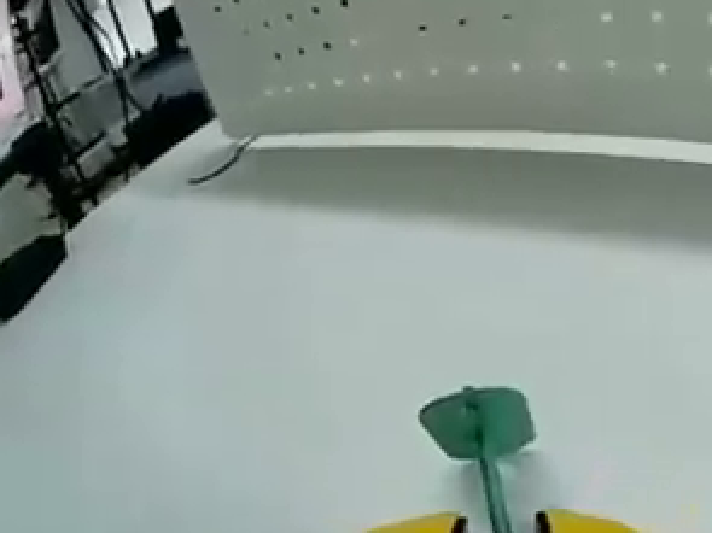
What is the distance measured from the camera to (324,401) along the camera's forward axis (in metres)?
0.178

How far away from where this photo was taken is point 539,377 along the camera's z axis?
0.150m

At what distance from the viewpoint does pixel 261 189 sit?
354mm

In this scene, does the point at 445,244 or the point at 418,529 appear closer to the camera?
the point at 418,529

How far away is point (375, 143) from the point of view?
34.3 centimetres

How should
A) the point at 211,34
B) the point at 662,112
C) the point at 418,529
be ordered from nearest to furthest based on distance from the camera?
1. the point at 418,529
2. the point at 662,112
3. the point at 211,34

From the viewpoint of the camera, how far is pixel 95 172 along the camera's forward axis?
4100 millimetres

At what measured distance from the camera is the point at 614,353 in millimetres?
144

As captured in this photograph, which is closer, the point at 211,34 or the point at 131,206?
the point at 211,34

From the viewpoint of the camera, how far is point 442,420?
11.2 centimetres

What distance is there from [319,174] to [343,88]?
0.197 ft

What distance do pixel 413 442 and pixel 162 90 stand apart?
2722 millimetres

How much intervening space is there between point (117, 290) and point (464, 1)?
0.278 meters

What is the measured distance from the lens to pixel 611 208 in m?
0.201

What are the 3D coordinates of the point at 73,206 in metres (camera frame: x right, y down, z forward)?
(-0.502, -0.102, 0.788)

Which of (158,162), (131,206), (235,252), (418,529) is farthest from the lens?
(158,162)

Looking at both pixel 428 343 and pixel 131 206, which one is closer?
pixel 428 343

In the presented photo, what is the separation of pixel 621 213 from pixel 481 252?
0.209 feet

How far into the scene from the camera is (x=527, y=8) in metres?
0.216

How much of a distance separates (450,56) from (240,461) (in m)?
0.225

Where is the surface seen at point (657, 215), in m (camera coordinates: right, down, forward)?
(0.125, -0.022, 0.186)

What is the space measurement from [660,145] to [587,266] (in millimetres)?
103

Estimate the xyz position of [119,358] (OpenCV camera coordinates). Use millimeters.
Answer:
(-133, 47, 256)
